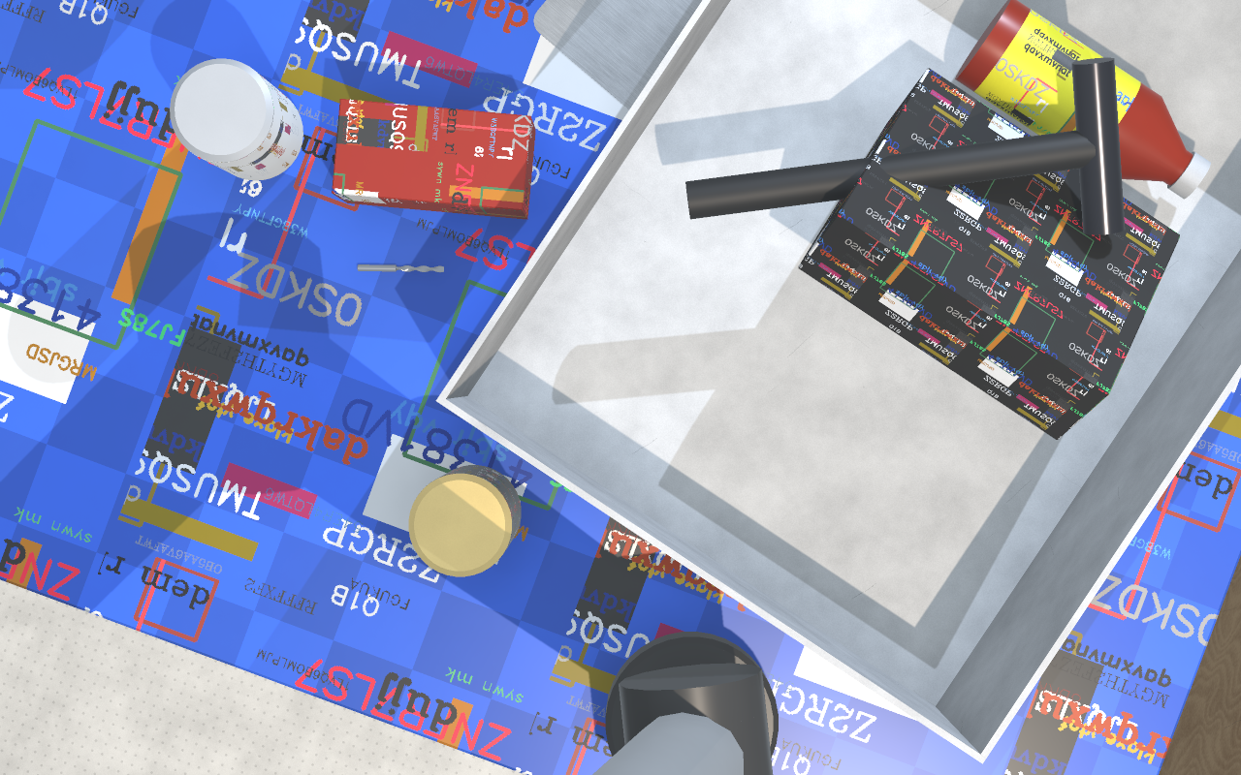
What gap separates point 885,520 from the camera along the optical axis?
1324 mm

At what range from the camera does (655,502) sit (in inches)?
52.13

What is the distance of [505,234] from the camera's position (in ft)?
4.35

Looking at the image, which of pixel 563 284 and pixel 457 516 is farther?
pixel 563 284

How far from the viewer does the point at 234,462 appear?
1.33 meters

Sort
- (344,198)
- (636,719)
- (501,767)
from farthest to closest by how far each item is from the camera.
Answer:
(501,767)
(344,198)
(636,719)

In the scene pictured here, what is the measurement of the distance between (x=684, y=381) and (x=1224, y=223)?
1.283 ft

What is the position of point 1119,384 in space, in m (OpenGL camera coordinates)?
(0.347, 0.002, -1.324)

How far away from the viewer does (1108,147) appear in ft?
3.96

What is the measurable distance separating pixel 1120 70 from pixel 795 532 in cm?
38.3

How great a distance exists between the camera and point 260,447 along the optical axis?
132.7 centimetres

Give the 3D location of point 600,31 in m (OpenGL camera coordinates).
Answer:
(-0.014, 0.248, -1.325)

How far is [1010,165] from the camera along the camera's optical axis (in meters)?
1.21

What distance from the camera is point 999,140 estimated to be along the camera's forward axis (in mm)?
1218

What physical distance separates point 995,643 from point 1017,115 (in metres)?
0.36

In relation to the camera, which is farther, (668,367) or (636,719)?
(668,367)

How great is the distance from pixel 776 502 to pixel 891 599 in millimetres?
105
